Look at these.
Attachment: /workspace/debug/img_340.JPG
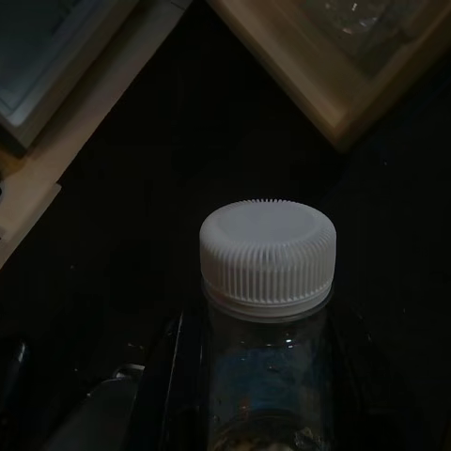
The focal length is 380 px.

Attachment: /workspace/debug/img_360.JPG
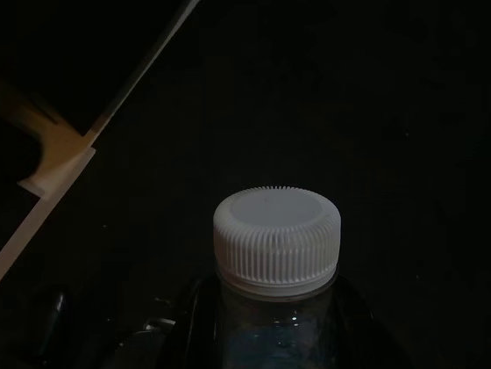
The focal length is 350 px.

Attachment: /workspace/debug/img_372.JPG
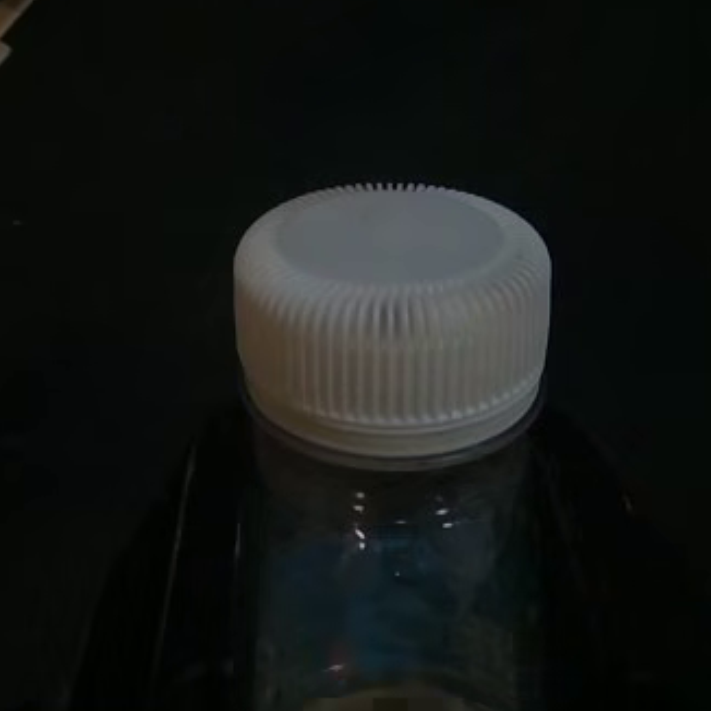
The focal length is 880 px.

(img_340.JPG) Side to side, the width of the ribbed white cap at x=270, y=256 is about 2.7 cm.
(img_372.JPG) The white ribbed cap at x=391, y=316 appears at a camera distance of 6.8 cm.
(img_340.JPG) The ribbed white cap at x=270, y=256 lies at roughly 6.8 cm from the camera.
